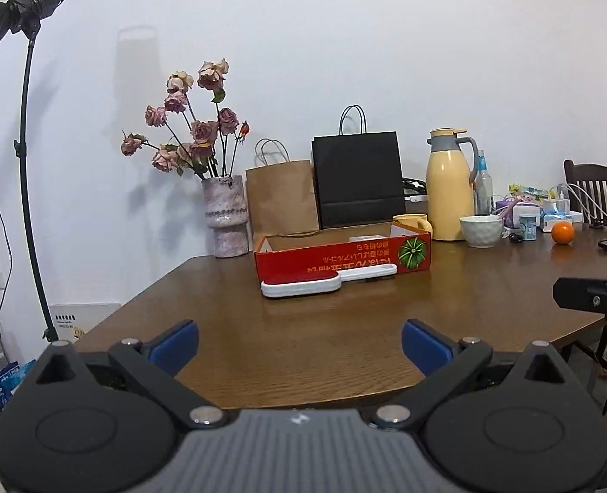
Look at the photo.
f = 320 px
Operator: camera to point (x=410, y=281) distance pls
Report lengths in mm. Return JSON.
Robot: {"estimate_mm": 526}
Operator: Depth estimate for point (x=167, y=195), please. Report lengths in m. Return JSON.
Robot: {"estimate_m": 1.008}
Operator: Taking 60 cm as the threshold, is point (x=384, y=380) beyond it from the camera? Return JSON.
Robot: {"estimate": false}
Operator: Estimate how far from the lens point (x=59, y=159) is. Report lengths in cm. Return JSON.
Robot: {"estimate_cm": 96.7}
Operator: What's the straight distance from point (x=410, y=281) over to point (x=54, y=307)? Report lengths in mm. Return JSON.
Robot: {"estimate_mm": 1391}
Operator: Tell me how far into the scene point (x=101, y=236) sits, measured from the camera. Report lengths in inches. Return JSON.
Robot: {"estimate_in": 40.4}
